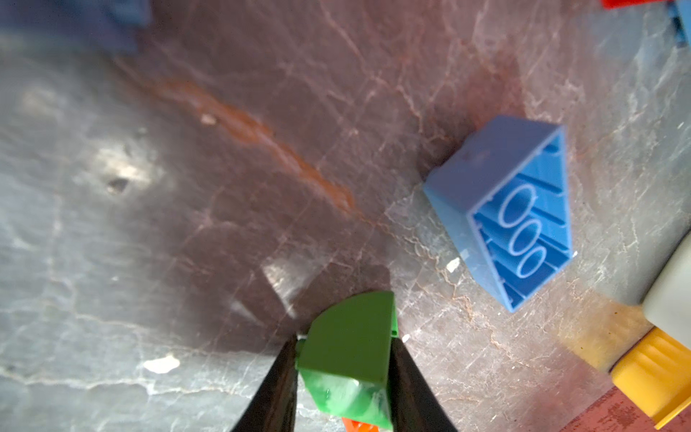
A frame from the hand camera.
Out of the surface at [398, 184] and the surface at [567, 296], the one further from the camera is the surface at [567, 296].
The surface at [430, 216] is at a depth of 9.3 centimetres.
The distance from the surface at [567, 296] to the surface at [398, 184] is 19.1 centimetres.
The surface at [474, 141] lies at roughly 7.5 centimetres from the camera.
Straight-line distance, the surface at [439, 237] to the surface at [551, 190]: 3.8 centimetres.
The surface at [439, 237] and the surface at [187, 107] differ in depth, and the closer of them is the surface at [187, 107].
